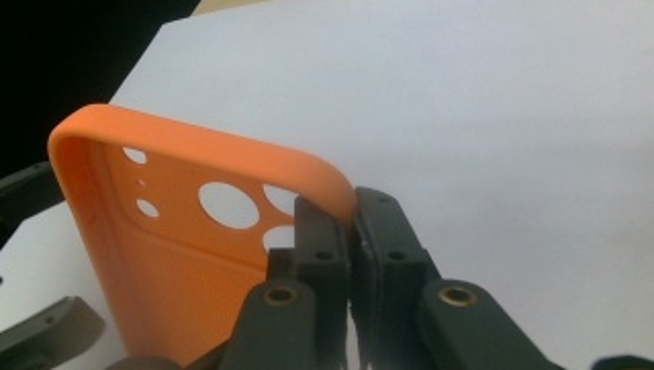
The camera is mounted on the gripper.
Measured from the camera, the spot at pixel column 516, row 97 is 10.6 in away.
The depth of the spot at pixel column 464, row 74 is 11.7 in.
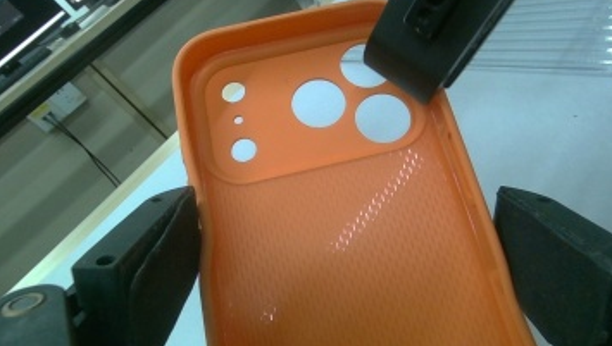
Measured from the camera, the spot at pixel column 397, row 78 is 3.7 in away.
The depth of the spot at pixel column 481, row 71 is 10.0 in.
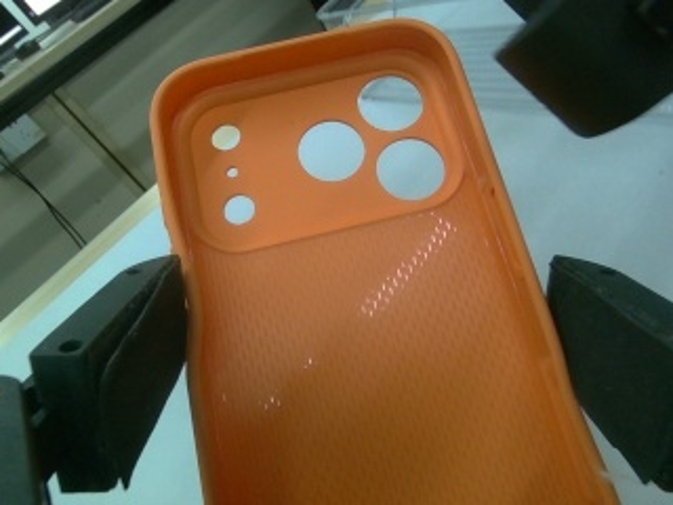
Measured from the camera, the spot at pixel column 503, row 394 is 3.5 in away.
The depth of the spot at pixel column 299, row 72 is 4.2 in.
